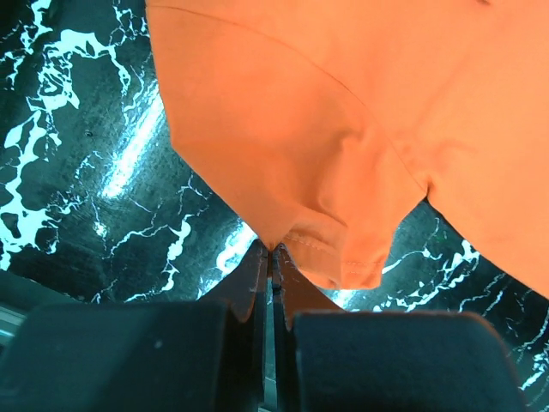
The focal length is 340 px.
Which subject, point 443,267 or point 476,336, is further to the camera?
point 443,267

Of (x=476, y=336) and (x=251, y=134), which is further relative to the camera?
(x=251, y=134)

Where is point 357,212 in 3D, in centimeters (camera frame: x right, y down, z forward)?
(5.4, 0.2, 22.3)

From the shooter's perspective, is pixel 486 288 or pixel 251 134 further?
pixel 486 288

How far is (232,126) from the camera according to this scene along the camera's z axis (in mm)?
195

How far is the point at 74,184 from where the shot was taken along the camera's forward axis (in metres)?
0.207

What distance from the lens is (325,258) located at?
8.37 inches

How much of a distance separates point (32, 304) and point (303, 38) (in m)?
0.246

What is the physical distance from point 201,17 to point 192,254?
0.144 m

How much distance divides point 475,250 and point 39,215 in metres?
0.308

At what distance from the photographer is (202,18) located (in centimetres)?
18.1

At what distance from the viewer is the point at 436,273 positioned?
256 millimetres

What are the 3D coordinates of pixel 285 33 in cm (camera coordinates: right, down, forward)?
(0.5, -10.1, 19.2)

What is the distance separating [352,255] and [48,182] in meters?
0.199

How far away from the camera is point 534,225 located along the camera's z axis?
0.831 ft

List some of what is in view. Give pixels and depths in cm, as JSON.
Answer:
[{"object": "orange t-shirt", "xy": [344, 129], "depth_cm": 21.4}]

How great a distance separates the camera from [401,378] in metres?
0.031

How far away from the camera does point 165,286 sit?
232 mm
